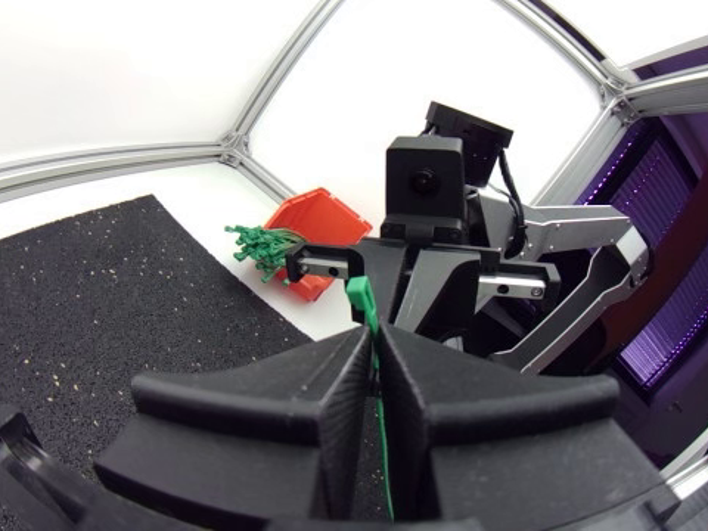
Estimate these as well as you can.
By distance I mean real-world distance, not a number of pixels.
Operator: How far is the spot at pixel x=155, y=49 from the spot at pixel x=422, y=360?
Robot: The actual distance between the spot at pixel x=155, y=49 and the spot at pixel x=422, y=360 is close to 601 mm.
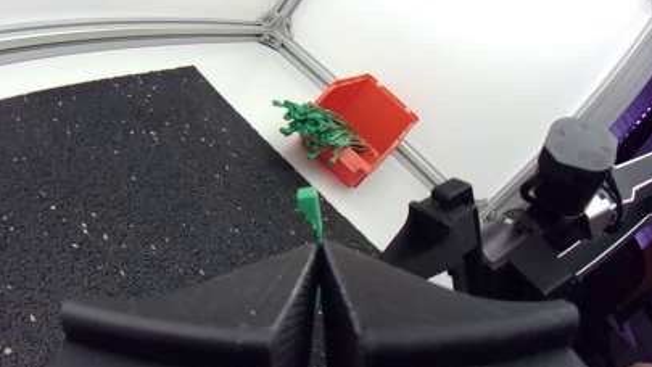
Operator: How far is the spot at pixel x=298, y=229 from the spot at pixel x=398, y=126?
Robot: The actual distance between the spot at pixel x=298, y=229 and the spot at pixel x=398, y=126 is close to 371 mm.
